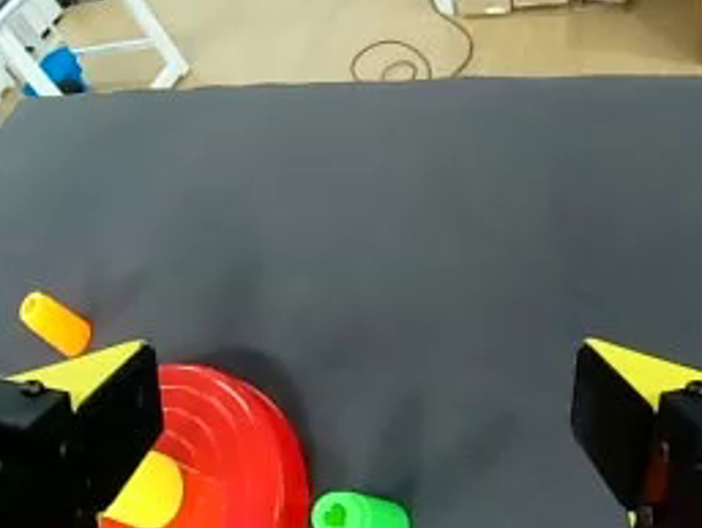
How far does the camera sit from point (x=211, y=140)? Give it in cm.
50.6 centimetres
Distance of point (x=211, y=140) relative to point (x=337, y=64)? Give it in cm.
135.0 centimetres
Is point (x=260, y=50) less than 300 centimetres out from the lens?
yes
